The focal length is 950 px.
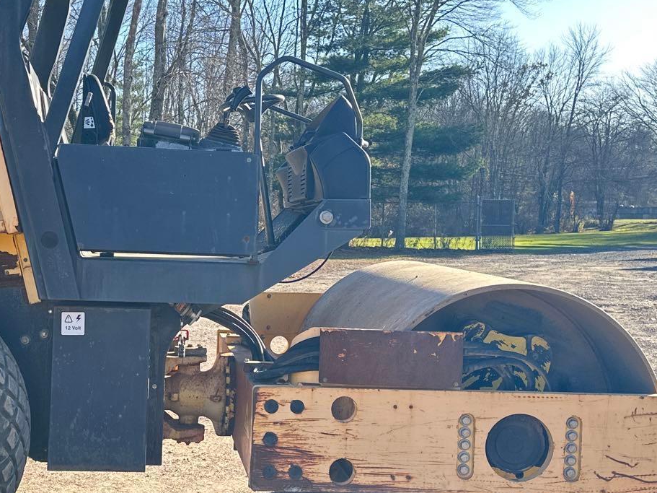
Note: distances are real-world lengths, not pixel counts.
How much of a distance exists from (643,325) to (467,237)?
925 inches

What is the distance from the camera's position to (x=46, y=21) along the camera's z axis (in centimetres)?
453

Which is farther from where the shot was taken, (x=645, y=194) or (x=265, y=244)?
(x=645, y=194)

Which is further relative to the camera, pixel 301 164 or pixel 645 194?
pixel 645 194

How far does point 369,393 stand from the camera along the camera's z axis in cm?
381

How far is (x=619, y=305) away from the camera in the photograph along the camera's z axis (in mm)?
15615

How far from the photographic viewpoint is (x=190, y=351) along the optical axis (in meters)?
4.70

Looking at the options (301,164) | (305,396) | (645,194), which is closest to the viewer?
(305,396)

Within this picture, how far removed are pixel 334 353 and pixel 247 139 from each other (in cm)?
132

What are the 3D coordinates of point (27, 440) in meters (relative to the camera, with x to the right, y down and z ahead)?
(-1.21, 0.78, 3.69)

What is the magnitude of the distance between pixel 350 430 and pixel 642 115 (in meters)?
63.9

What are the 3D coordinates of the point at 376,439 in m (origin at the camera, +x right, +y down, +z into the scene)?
(0.18, 0.77, 3.82)

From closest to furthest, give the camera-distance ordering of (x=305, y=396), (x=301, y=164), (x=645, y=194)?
(x=305, y=396), (x=301, y=164), (x=645, y=194)

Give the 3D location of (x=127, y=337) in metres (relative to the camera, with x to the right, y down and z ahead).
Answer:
(-0.85, 0.38, 3.92)

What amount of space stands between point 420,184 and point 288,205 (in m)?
30.1

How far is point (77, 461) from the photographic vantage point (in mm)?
3840

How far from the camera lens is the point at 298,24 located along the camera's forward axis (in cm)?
3284

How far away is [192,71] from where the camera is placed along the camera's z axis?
30.6 metres

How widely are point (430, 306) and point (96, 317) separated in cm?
141

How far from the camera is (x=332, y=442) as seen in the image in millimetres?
3785

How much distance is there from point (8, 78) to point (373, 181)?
31291mm

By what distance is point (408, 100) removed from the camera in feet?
109
